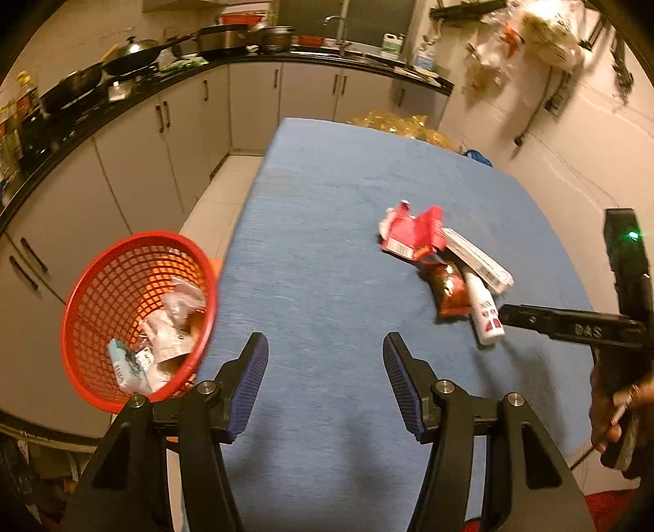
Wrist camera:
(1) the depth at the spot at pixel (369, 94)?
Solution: about 48.4 in
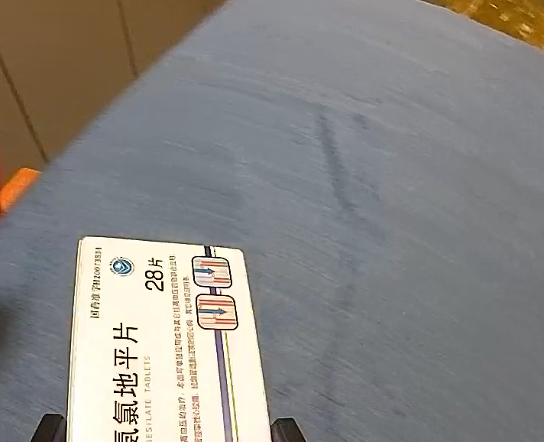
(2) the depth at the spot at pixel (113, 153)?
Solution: about 11.9 in
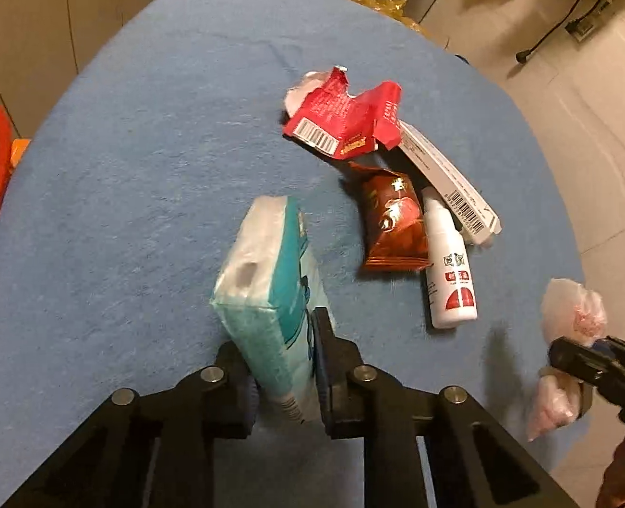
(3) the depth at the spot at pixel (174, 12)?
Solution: about 7.6 in
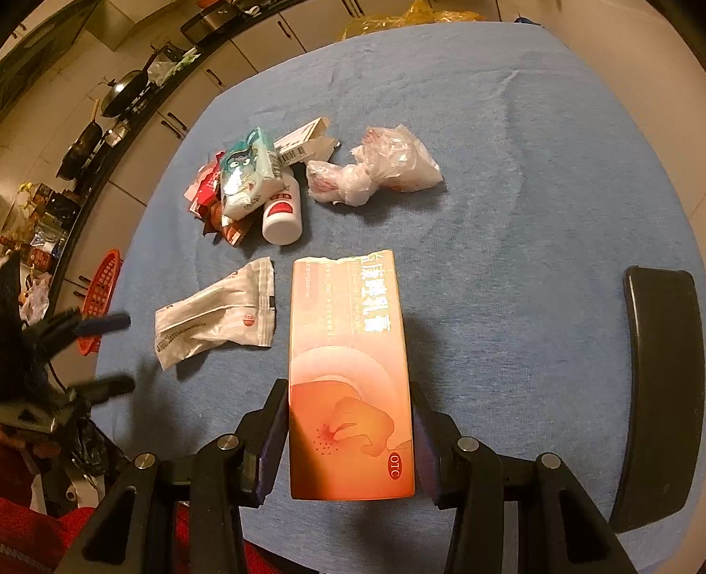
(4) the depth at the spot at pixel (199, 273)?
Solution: about 10.0 in
